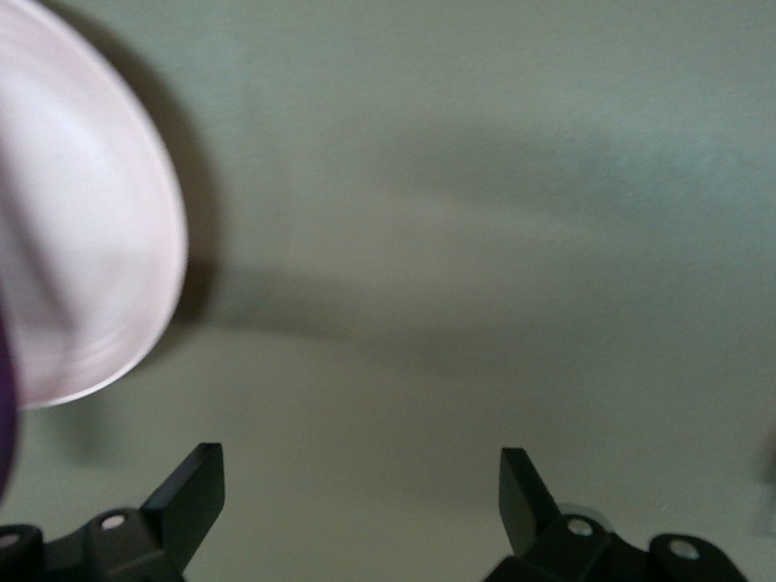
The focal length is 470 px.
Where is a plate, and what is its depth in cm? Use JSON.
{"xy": [92, 223], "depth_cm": 22.8}
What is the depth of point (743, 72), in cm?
22.1
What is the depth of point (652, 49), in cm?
21.6
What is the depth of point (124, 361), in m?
0.237
